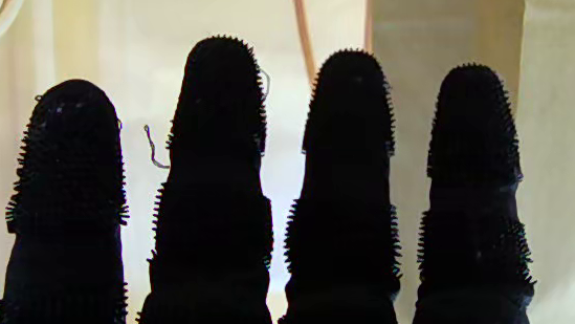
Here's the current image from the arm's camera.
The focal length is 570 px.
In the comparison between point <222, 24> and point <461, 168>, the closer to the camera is point <461, 168>.
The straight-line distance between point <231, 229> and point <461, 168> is 44 mm.
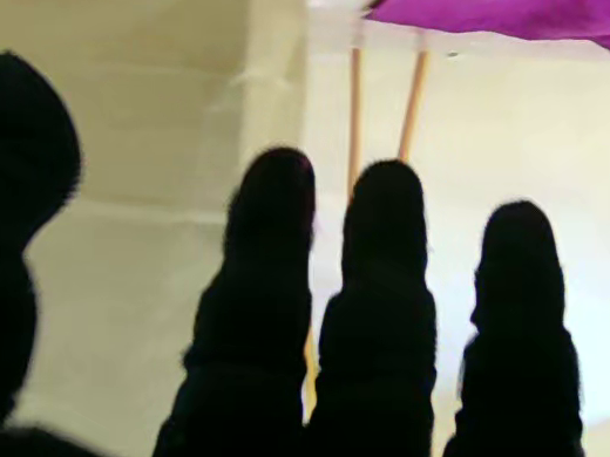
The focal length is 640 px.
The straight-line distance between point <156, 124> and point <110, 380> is 103 mm.
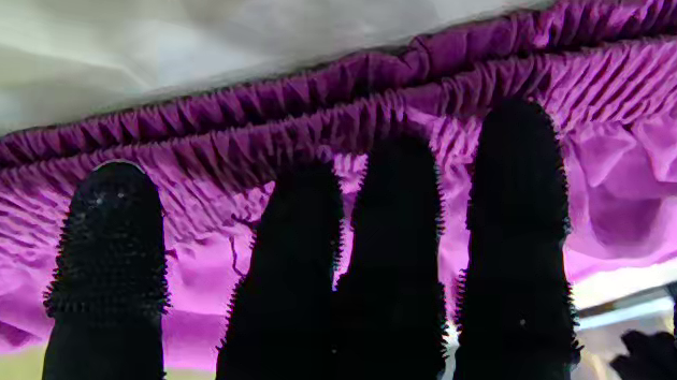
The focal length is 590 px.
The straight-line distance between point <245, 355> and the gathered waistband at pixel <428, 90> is 60 mm.
